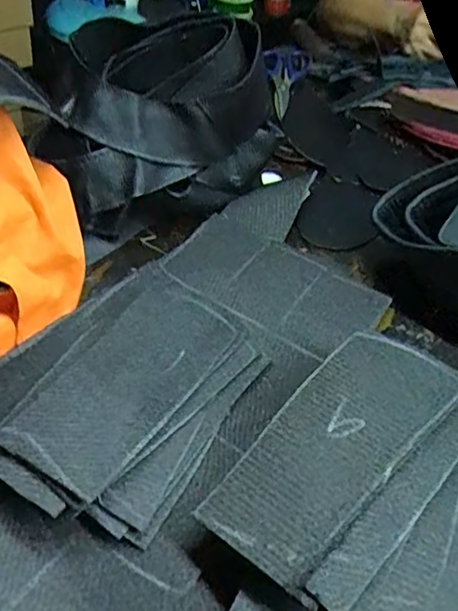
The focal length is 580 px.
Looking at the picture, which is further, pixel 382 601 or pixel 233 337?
pixel 233 337

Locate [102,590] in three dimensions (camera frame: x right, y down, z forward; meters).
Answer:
(-0.071, 0.160, 0.320)

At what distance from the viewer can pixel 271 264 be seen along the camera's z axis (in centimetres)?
53.0

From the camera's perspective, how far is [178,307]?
430 millimetres

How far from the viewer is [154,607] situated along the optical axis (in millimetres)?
316

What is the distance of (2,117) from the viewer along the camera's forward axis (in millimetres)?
353

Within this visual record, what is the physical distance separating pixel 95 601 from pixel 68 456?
0.080 m

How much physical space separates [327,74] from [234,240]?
1.328ft

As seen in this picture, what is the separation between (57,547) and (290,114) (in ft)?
1.915

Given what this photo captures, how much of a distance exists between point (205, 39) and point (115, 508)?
40.5 cm

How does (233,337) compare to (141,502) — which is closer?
(141,502)

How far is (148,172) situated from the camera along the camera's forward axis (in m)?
0.521

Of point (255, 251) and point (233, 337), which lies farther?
point (255, 251)

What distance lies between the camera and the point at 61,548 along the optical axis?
33.2 centimetres

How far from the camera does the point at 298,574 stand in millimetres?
292

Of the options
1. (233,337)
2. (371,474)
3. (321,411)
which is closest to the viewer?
(371,474)

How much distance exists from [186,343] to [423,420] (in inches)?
6.49

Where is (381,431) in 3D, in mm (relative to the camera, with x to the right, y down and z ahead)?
(92, 76, 352)

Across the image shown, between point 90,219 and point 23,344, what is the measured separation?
19.3 centimetres

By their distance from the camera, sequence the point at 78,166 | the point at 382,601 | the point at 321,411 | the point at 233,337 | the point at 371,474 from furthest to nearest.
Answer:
the point at 78,166, the point at 233,337, the point at 321,411, the point at 371,474, the point at 382,601

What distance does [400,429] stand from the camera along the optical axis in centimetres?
35.1

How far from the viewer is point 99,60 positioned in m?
0.511

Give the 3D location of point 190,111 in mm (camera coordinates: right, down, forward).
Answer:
(-35, -172, 508)
